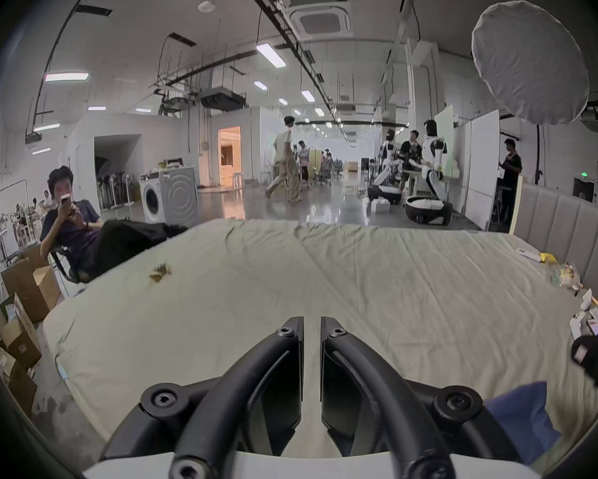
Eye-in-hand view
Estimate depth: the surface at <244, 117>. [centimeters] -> 614.0 centimeters
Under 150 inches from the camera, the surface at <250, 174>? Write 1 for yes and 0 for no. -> 0
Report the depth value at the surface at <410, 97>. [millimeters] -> 4468 millimeters
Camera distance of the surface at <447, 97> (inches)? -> 154.0 inches
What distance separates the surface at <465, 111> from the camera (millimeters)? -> 3915 millimeters
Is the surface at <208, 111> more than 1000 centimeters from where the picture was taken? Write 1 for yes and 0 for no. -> 0
